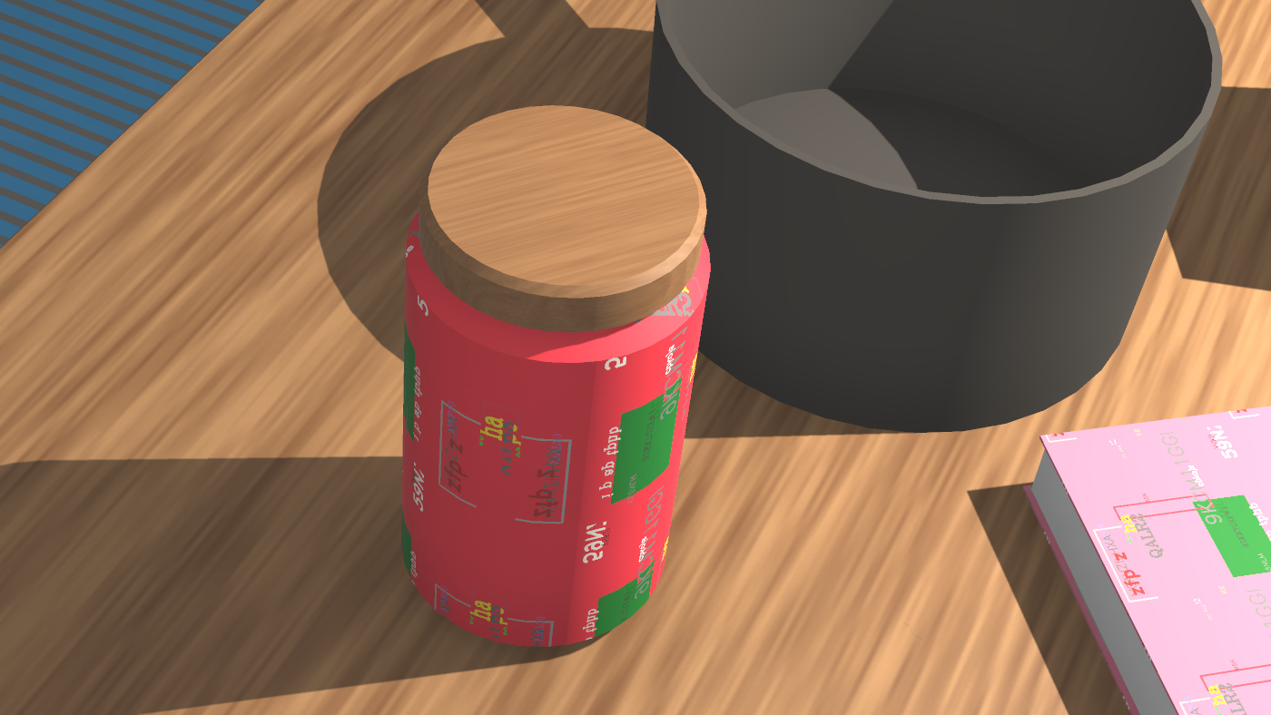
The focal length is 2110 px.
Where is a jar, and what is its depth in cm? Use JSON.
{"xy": [548, 370], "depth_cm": 48.9}
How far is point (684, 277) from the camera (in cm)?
49.4
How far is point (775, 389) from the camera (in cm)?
64.2
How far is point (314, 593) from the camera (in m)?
0.578
